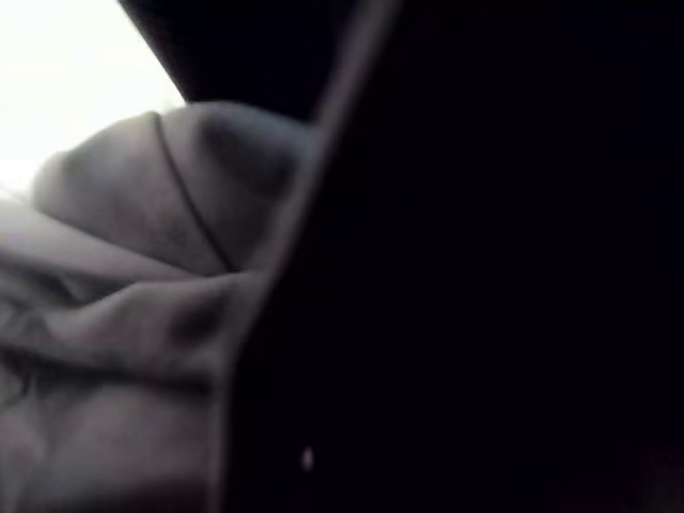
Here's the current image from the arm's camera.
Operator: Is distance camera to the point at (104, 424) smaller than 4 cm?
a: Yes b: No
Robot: b: No
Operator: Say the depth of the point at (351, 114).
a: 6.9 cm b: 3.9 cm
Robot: a: 6.9 cm
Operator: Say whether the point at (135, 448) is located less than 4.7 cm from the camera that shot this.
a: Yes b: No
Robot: b: No
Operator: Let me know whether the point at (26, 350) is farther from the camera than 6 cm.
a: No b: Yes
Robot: b: Yes
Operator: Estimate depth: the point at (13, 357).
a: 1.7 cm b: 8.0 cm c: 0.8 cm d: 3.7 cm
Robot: b: 8.0 cm
